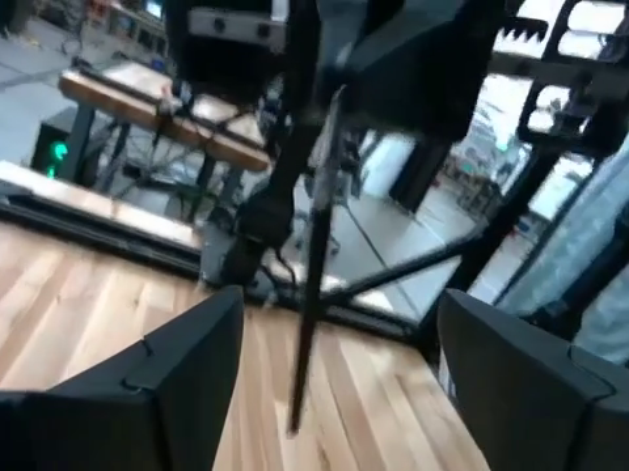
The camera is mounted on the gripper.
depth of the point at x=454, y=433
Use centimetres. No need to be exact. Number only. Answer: 61
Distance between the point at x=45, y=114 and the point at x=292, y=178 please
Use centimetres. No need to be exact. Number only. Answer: 366
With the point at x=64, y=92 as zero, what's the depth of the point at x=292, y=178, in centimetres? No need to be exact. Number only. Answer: -82
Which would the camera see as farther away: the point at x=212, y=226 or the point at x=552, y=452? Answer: point at x=212, y=226
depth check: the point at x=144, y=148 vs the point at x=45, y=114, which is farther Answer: point at x=45, y=114
